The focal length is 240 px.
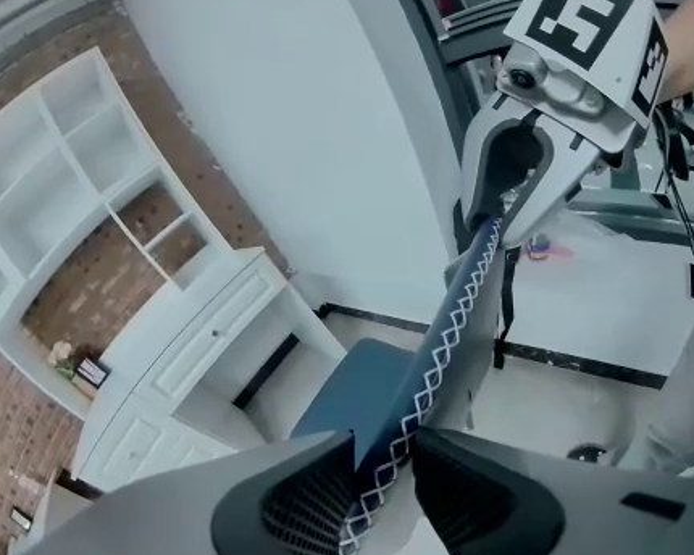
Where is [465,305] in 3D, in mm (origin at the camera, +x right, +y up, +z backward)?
(61, -14, -116)

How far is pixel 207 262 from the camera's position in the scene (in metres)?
1.165

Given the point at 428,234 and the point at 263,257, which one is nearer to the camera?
the point at 428,234

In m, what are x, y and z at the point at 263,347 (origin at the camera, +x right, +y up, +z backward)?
(-0.556, -0.449, -1.544)

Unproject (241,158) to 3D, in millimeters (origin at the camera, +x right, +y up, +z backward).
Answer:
(-536, 602, -1174)

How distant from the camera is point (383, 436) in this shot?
9.0cm

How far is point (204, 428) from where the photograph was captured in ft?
2.455

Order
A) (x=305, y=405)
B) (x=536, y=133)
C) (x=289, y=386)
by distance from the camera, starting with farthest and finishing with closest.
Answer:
(x=289, y=386)
(x=305, y=405)
(x=536, y=133)

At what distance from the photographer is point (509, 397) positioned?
0.710m

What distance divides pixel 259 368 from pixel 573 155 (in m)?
1.722

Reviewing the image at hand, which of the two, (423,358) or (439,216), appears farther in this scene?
(439,216)

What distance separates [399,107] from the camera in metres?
0.547

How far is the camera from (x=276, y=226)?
142.6cm

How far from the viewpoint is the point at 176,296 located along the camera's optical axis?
1009mm

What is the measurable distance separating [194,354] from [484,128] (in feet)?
2.910

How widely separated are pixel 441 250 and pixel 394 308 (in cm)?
50.6

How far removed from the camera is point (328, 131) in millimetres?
733

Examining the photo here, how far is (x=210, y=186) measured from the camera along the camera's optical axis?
4.350 feet

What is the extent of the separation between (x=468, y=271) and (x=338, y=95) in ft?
2.327

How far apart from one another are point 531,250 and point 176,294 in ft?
4.674

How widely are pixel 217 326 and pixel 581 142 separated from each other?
90.3 cm

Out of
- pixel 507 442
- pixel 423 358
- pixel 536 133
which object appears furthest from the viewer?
pixel 507 442

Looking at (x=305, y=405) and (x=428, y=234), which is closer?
(x=428, y=234)
